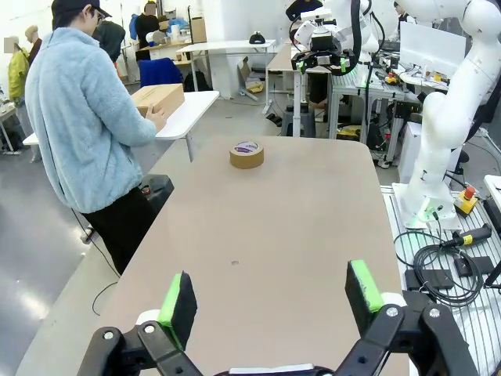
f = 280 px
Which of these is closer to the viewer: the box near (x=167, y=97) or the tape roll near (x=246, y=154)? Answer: tape roll
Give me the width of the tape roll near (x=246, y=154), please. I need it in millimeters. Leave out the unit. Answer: 104
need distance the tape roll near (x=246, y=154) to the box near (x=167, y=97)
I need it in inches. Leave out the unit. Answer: 26.6
